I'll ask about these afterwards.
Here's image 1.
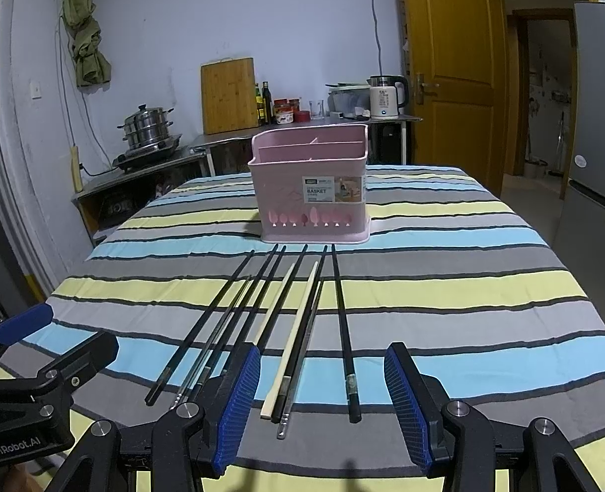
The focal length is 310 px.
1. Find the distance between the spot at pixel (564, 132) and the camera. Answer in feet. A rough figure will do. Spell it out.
eight feet
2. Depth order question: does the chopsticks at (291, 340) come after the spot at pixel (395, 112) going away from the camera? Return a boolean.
false
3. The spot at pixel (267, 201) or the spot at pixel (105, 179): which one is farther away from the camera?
the spot at pixel (105, 179)
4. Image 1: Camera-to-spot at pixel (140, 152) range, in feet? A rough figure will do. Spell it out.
four feet
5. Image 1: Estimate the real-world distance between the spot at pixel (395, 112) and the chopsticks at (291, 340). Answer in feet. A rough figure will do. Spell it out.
five feet
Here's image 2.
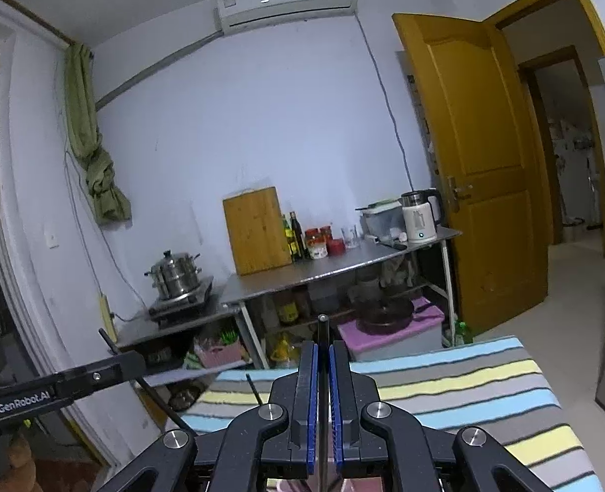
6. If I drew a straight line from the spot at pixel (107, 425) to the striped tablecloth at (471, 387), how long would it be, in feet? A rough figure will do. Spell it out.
five feet
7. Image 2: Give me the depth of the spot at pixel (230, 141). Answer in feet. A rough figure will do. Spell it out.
five feet
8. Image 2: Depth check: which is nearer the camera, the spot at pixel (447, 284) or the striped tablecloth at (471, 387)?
the striped tablecloth at (471, 387)
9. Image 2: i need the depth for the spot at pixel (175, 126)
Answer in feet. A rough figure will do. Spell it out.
five feet
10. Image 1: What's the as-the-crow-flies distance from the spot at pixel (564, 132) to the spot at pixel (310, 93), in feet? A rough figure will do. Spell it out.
eleven feet
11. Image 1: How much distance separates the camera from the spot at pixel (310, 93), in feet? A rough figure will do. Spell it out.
six feet
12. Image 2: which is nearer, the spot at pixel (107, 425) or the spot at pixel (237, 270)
the spot at pixel (107, 425)
